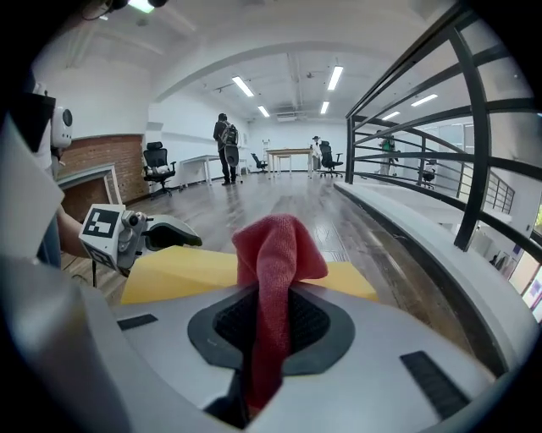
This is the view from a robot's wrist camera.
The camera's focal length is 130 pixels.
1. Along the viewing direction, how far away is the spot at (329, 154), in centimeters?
336.6 centimeters or so.
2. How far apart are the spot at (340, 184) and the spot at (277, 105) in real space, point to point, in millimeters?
Best guess: 5131 millimeters.
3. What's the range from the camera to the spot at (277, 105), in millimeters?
Somewhere near 4295 millimeters.
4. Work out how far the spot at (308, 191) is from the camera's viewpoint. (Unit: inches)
Around 60.4 inches.
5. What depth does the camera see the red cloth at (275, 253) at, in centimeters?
9.1 centimeters, roughly.
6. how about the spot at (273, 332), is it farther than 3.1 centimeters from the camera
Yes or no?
yes
